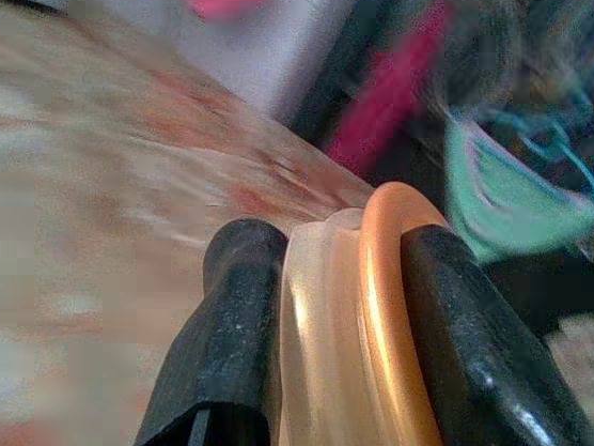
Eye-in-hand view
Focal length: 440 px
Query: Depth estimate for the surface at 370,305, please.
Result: It's about 74 mm away.
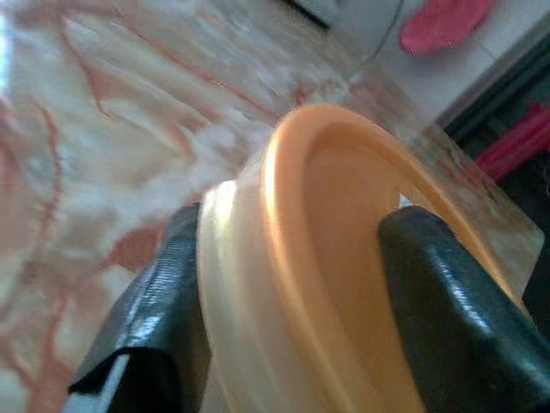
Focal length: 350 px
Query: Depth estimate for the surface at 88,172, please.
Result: It's about 137 mm away.
